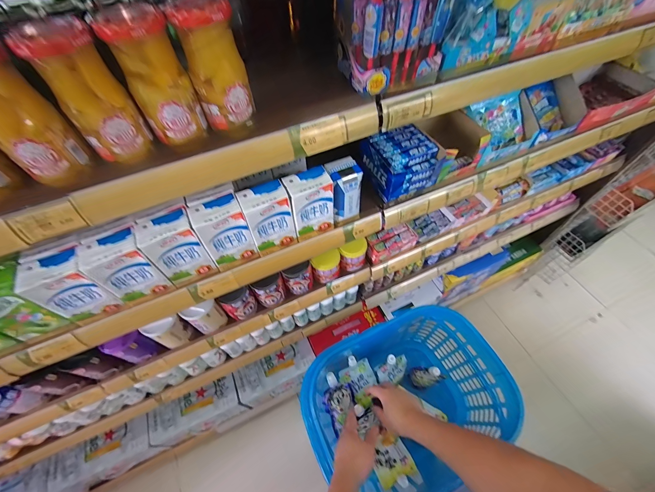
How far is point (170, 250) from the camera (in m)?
0.384
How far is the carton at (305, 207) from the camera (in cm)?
44.4
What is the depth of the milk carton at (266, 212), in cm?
43.0
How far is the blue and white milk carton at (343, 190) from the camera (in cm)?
46.3
